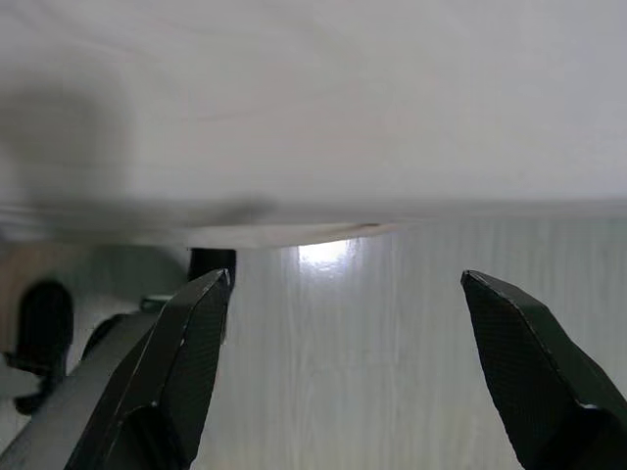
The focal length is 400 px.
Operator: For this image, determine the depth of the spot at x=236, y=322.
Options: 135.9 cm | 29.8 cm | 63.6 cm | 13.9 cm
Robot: 63.6 cm
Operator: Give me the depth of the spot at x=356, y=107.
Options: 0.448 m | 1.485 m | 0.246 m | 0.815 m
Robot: 0.246 m
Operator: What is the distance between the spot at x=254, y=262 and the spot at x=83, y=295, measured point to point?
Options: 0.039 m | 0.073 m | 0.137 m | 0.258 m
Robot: 0.258 m
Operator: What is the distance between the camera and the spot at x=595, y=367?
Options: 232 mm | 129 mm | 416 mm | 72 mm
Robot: 72 mm
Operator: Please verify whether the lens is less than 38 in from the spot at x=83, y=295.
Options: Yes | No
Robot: Yes
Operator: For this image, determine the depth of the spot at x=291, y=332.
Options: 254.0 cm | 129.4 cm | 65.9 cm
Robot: 65.9 cm
